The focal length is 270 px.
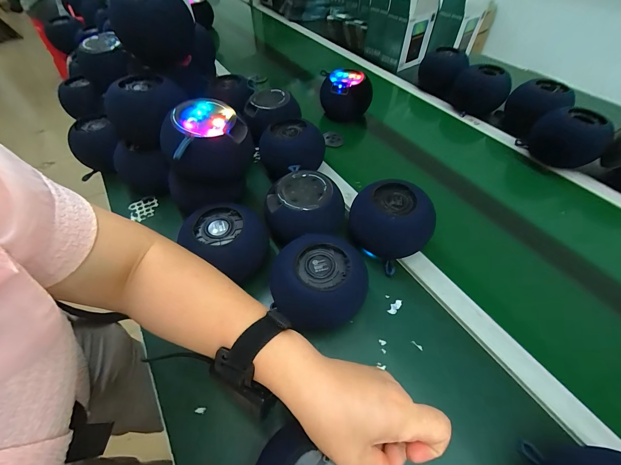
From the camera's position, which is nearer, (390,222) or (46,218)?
(46,218)

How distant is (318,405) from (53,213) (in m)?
0.230

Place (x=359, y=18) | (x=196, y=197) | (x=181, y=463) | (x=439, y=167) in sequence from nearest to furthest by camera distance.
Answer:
(x=181, y=463)
(x=196, y=197)
(x=439, y=167)
(x=359, y=18)

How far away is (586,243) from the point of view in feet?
2.196

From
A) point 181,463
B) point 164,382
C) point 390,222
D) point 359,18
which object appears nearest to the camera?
point 181,463

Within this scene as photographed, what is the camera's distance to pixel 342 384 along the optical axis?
0.204 m

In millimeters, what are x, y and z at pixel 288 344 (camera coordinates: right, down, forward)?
(-17, 91, 220)

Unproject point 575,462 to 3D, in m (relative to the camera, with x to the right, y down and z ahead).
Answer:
(0.257, 0.223, 0.264)

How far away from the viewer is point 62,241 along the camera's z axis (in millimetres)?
192

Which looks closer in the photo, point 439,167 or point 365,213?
point 365,213

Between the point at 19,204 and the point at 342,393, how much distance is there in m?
0.243

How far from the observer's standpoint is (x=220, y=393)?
13.65 inches

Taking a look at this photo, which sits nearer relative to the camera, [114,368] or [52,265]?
[52,265]

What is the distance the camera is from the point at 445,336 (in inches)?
15.24

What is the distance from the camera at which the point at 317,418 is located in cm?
19.6

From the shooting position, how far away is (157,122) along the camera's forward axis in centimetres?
49.1

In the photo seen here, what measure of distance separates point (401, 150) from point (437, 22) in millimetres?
535

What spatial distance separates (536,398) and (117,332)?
633mm

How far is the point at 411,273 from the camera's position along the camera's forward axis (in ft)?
1.472

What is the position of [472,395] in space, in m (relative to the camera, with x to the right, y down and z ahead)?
(0.205, 0.207, 0.345)

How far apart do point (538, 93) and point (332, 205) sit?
24.02 inches

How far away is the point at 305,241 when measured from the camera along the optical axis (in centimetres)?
38.2

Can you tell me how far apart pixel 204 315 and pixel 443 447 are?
0.204m
